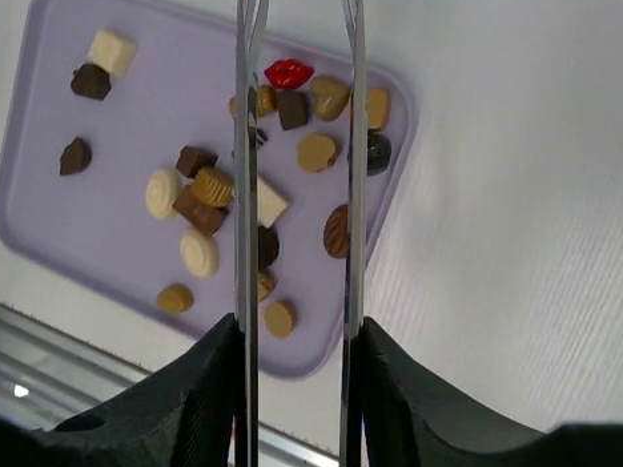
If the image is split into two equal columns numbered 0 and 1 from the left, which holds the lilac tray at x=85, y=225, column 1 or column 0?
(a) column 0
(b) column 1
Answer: (a) column 0
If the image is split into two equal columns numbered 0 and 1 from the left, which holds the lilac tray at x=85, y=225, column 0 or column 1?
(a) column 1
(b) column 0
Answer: (b) column 0
